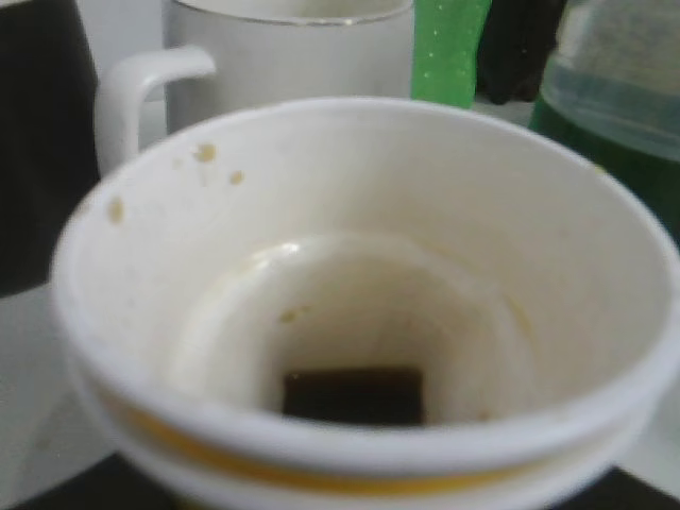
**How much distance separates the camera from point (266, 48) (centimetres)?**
14 cm from the camera.

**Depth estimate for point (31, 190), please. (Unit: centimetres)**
Maybe 16 cm.

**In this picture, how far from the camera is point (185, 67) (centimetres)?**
14 cm.

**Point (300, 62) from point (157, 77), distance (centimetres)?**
About 4 cm, straight-line.

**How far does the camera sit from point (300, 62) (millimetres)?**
Estimated at 147 mm.

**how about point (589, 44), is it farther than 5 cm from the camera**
Yes

